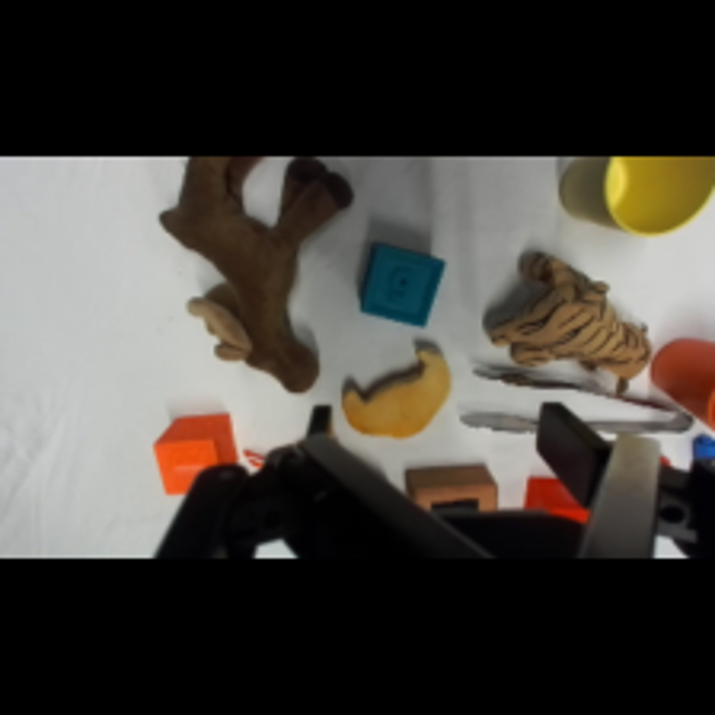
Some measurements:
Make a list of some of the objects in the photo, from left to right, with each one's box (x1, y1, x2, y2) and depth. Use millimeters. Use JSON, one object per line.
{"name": "orange cube block", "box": [153, 415, 239, 495], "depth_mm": 352}
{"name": "brown moose plush toy", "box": [160, 156, 354, 393], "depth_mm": 301}
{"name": "blue plastic object", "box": [361, 243, 447, 329], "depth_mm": 315}
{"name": "brown box", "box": [405, 466, 498, 514], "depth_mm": 393}
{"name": "metal tongs", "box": [463, 367, 696, 434], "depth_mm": 405}
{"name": "tiger plush toy", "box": [488, 255, 651, 396], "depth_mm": 304}
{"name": "orange cube block", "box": [523, 479, 591, 523], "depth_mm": 402}
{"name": "yellow cup", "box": [562, 156, 715, 236], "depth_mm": 322}

